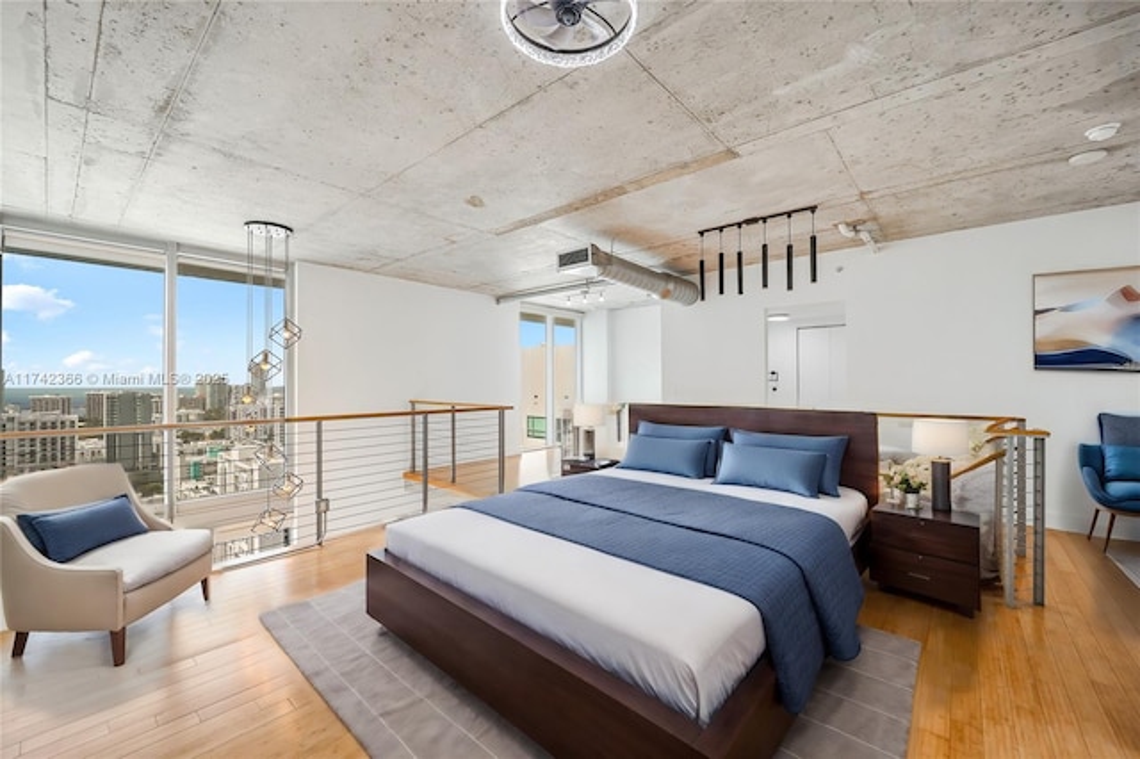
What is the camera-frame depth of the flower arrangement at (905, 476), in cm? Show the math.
Opposite edges: (881, 476), (928, 476)
True size across the view ≈ 30.7 cm
Size in pixels = 928 − 881 = 47 px
Focal length ≈ 470 px
Depth = focal length × true size / size in pixels = 470 × 30.7 / 47 = 307.0 cm
